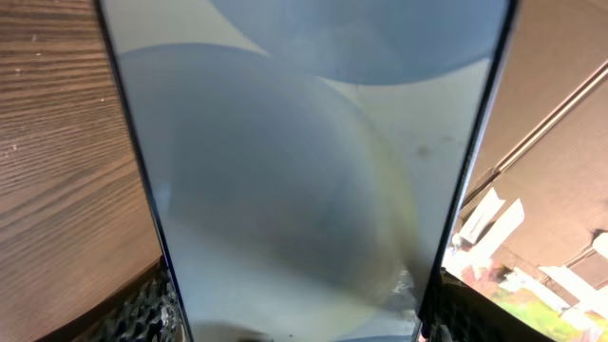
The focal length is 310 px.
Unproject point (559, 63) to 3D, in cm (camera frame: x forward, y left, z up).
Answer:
(67.8, -56.4, 24.0)

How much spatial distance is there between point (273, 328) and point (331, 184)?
0.053m

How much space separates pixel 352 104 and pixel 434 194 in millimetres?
31

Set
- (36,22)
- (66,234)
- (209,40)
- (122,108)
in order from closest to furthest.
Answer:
1. (209,40)
2. (36,22)
3. (122,108)
4. (66,234)

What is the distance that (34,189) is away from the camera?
15.9 cm

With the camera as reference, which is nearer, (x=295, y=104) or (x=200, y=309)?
(x=295, y=104)

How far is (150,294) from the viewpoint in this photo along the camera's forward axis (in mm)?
77

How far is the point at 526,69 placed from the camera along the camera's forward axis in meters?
0.706

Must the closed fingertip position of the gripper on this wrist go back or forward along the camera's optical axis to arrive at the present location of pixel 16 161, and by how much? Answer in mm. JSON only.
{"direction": "forward", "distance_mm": 46}

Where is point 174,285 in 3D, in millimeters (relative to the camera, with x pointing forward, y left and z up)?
(88, 37, -33)

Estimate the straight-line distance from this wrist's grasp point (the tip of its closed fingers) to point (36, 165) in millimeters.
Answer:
147

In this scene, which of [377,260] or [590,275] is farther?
[590,275]

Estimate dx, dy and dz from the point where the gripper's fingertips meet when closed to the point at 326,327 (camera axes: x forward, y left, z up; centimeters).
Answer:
(0.0, -0.8, -1.5)

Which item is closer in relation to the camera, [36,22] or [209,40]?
[209,40]

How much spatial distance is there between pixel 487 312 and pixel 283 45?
0.231ft

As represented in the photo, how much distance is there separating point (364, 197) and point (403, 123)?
0.020m

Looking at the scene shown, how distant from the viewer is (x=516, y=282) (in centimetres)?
92.0

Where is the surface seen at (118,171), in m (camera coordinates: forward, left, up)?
(0.207, 0.126, 0.000)

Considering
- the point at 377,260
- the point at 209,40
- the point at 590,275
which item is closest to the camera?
the point at 209,40

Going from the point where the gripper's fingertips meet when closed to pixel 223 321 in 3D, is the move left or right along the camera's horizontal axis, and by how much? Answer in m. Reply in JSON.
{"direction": "left", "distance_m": 0.024}

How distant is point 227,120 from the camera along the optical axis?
2.71 inches

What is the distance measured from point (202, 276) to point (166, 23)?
0.066 meters

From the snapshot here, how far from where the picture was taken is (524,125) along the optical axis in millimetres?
751

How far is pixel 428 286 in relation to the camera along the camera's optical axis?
0.287 feet

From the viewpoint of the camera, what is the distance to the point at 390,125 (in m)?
0.068

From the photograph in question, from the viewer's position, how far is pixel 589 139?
0.710 m

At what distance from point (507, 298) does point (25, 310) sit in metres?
1.147
